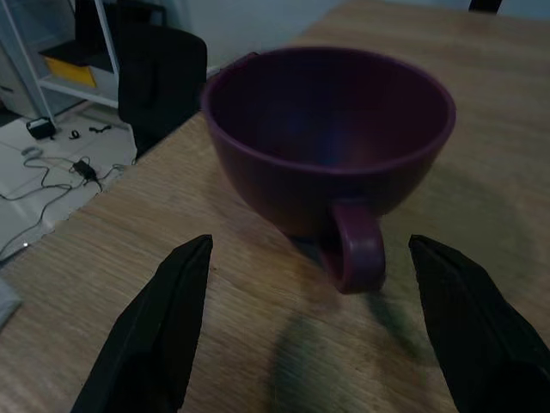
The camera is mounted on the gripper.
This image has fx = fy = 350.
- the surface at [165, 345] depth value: 67 mm
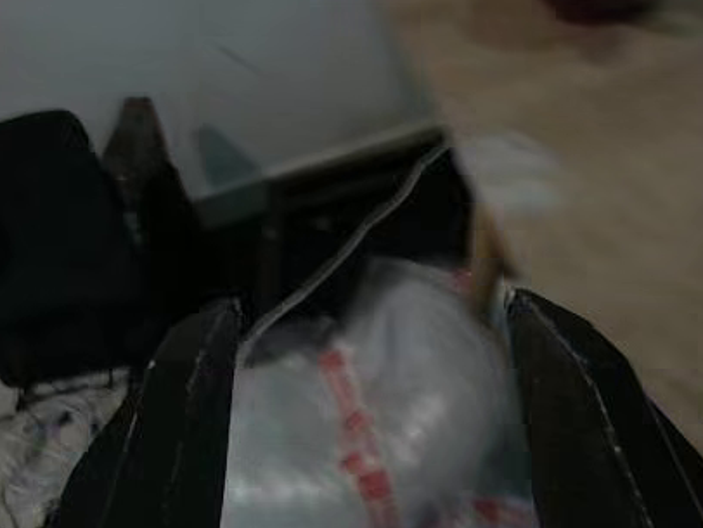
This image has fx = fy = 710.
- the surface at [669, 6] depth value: 337 mm
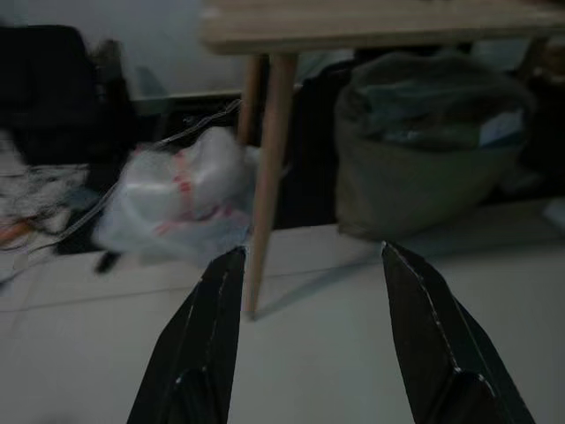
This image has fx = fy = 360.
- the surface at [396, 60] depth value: 1031 mm
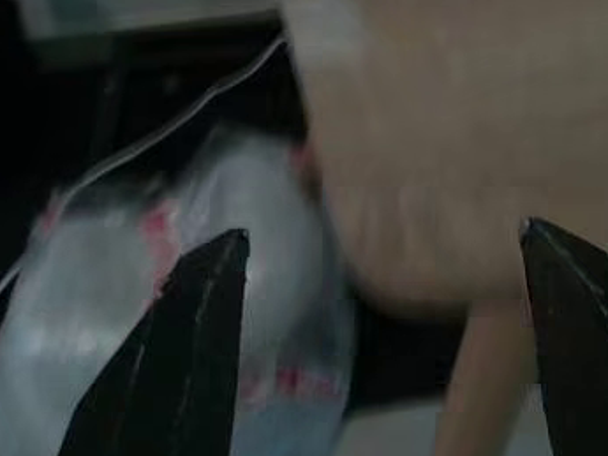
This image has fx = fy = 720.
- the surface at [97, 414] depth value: 78 mm
